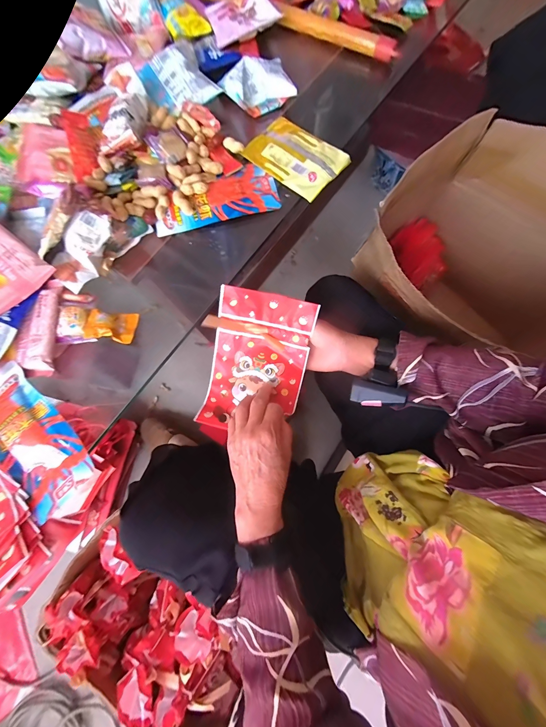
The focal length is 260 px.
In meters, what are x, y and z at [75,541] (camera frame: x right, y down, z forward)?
(-0.555, 0.501, 0.741)

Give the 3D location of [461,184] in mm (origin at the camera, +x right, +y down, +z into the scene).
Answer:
(448, -425, 627)

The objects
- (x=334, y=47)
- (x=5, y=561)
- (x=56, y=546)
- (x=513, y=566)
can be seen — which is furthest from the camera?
(x=334, y=47)

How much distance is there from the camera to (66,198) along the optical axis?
0.341 m

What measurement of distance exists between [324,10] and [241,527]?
2.768 feet

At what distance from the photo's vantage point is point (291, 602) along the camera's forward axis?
270 millimetres

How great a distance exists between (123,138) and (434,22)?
1.112 m

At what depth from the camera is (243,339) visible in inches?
16.28

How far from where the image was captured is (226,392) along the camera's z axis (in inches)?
16.88

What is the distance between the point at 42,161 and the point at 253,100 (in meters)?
0.342

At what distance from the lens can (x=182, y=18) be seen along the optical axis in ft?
1.501

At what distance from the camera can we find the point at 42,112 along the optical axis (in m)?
0.413

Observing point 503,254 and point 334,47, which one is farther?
point 503,254

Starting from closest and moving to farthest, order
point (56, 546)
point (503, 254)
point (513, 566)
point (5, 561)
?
point (513, 566) < point (5, 561) < point (56, 546) < point (503, 254)

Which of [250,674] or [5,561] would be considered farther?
[5,561]

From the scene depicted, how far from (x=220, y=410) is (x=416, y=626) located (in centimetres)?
31.9

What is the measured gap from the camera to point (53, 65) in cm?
39.8

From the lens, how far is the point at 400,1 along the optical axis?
1.463ft

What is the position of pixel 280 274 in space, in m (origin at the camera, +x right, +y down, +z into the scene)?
(0.025, -0.312, 0.926)

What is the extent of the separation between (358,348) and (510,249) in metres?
0.614

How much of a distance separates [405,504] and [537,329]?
2.365 ft

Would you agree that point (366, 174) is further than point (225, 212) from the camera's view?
Yes

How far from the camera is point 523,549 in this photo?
0.188 meters
